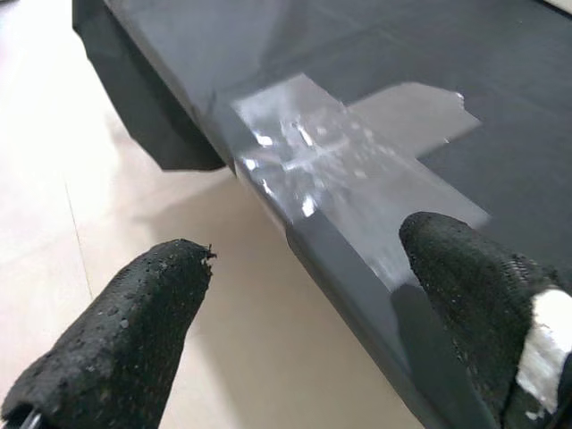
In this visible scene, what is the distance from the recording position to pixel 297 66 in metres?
0.249

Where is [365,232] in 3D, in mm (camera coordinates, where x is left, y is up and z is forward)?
(-34, -7, 168)

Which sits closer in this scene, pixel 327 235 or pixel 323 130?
pixel 327 235

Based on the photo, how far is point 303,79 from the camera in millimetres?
240

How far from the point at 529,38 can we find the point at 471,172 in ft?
0.409

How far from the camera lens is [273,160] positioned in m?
0.203

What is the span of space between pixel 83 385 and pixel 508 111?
223 mm

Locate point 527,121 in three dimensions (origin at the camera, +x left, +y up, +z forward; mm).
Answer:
(-125, 51, 191)

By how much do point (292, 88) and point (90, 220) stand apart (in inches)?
39.65

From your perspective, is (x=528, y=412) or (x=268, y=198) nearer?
(x=528, y=412)

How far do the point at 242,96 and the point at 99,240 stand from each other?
92.3 cm

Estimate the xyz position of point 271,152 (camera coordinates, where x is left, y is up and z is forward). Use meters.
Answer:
(0.011, 0.037, 0.207)

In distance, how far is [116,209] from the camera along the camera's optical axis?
3.486 feet

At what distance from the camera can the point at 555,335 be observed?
0.180 ft

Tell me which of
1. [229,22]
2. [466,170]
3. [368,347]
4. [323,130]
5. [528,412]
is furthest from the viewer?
[229,22]

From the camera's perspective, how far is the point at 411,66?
0.762 ft

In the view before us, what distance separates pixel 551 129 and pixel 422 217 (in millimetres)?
141

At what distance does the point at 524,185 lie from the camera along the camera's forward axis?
169 millimetres

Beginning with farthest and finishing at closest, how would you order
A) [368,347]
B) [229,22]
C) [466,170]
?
[229,22] > [466,170] > [368,347]

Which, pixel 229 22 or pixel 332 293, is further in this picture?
pixel 229 22

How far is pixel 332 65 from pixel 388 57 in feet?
0.121

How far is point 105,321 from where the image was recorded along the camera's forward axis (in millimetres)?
61

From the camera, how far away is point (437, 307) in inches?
3.49
